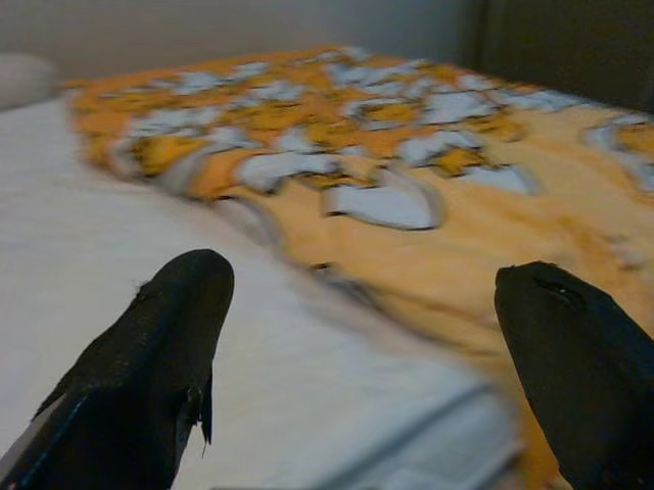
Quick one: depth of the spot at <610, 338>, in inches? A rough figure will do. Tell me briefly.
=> The spot at <610, 338> sits about 3 inches away.
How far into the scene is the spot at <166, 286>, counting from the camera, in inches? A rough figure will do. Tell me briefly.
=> Roughly 3 inches from the viewpoint.
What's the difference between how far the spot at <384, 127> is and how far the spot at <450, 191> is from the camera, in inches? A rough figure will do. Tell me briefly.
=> by 11 inches
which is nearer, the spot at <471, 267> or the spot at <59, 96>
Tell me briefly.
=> That would be the spot at <471, 267>.
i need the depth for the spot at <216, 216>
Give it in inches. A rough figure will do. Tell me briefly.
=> Its depth is about 21 inches.
